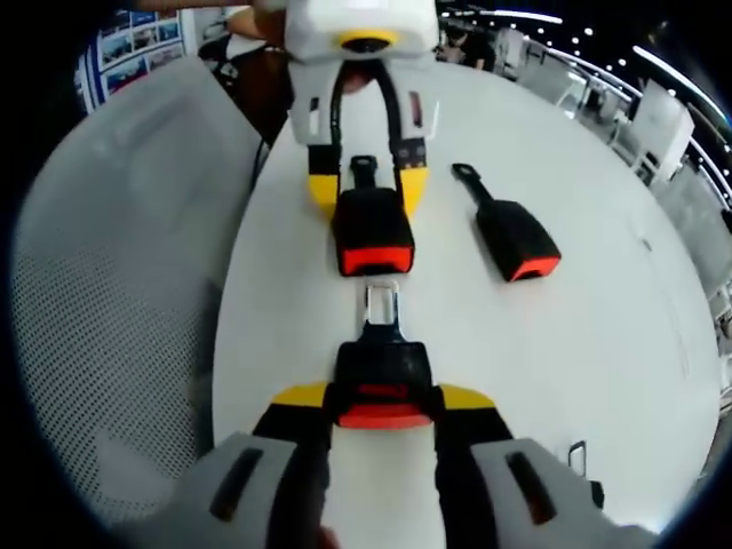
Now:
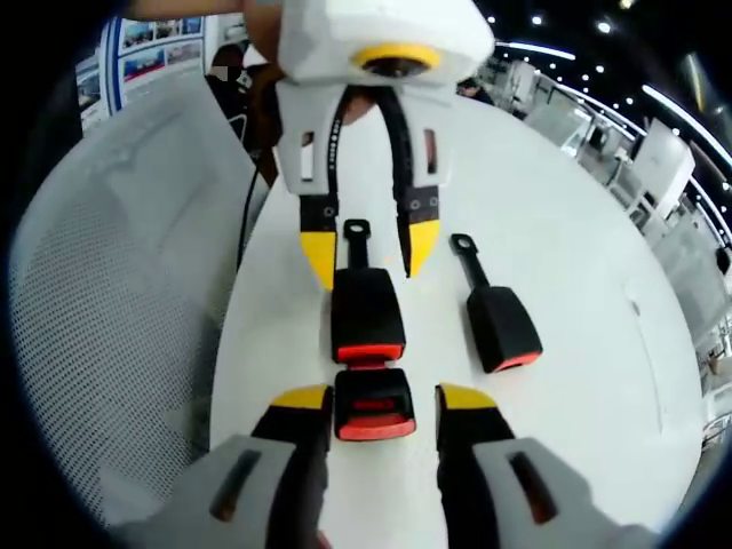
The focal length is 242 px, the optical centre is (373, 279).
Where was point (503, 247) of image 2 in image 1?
[506, 176]
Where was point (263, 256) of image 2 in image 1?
[268, 201]
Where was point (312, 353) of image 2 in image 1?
[319, 279]
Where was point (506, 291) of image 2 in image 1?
[513, 204]
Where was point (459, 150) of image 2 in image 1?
[452, 103]
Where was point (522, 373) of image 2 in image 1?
[540, 285]
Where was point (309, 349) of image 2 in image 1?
[318, 272]
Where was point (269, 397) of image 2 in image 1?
[277, 326]
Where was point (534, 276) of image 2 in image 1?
[541, 201]
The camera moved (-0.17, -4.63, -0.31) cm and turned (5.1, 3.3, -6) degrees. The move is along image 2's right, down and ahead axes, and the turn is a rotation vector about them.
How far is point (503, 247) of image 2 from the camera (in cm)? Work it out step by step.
Same point in image 1: (506, 176)
Lens distortion: too large to triangulate
Depth ≈ 26.0 cm
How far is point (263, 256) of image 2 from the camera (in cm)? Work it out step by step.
Same point in image 1: (268, 201)
Lens distortion: too large to triangulate
Depth ≈ 21.5 cm
